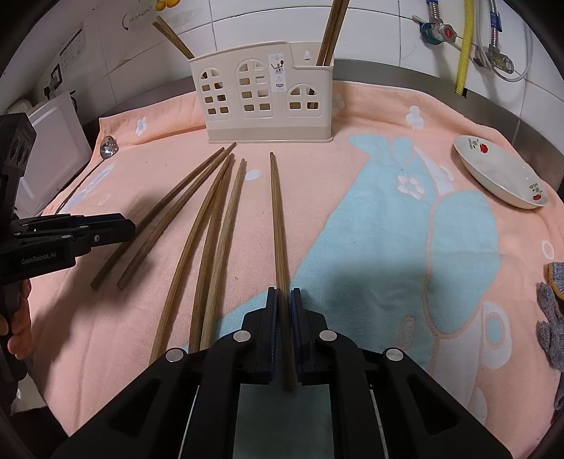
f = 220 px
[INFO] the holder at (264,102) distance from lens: 239 mm
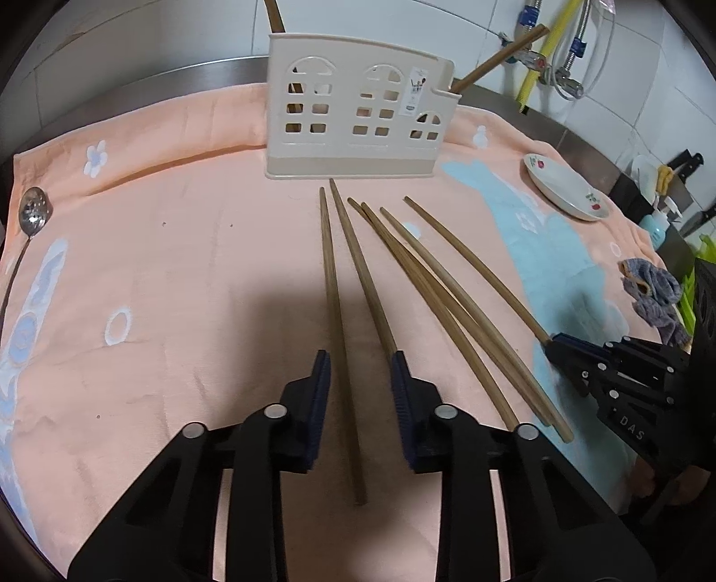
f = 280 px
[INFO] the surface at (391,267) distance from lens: 195 mm
